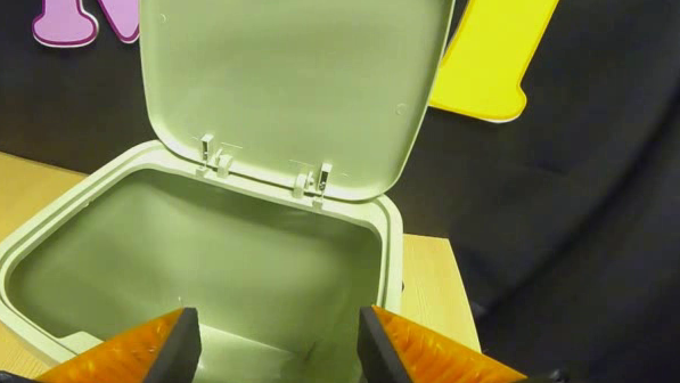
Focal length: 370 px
What is the true 3D distance from the surface at (78,72) to the surface at (260,371)?
It's about 0.502 m.
Can you estimate how far the surface at (284,220) is from the surface at (517,23)?
Straight line: 0.342 m.
Could you tell me how far apart the surface at (174,349) and the surface at (250,13) really are?
Roughly 0.199 m.
For the surface at (250,13) and the surface at (260,371), which is farther from the camera?
I'd go with the surface at (260,371).
Compute the depth of the surface at (568,274) in camera coordinates.
That's 0.552 m.
Between the surface at (284,220) and the surface at (78,72), which is nearer the lens?
The surface at (284,220) is closest.
